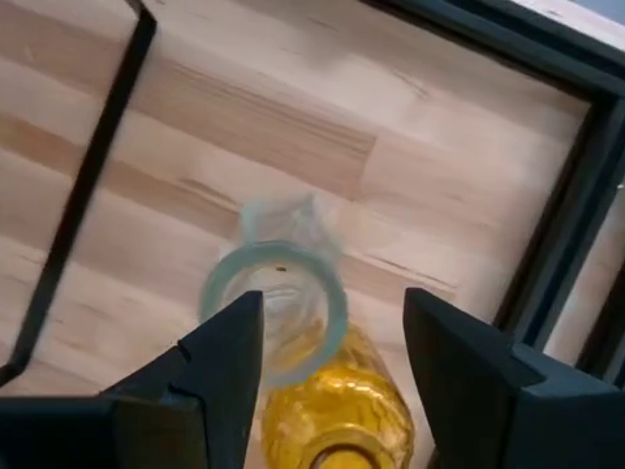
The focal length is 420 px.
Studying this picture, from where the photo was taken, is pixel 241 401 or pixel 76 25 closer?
pixel 241 401

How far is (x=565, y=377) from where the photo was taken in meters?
0.07

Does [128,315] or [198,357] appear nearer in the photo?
[198,357]

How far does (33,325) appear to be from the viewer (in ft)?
0.74

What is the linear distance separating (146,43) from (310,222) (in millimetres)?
127

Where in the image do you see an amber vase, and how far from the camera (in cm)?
(335,399), 16.0 cm

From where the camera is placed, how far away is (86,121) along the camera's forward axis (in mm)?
218

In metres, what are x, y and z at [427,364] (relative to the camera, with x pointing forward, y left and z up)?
(0.090, -0.024, -0.027)

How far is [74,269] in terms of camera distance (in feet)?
0.74

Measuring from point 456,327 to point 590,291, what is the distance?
20.5cm

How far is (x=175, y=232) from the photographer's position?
22.6 centimetres

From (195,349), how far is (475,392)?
1.90 inches

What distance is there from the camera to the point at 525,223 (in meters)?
0.24

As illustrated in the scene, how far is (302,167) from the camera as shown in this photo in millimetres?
228

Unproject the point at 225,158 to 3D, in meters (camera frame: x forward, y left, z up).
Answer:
(0.224, 0.047, 0.041)

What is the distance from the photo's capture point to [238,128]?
0.22 metres

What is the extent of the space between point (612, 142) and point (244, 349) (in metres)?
0.23

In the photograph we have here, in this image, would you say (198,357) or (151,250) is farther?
(151,250)
